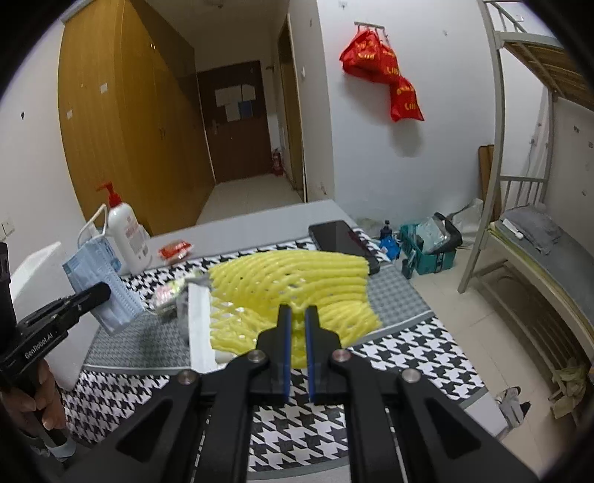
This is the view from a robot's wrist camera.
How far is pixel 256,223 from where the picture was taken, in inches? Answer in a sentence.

From the viewpoint of this photo, pixel 256,223 is 20.0in away.

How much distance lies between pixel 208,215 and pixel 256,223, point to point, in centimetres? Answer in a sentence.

A string stretched from pixel 208,215 to pixel 256,223 would measure 231.5cm.

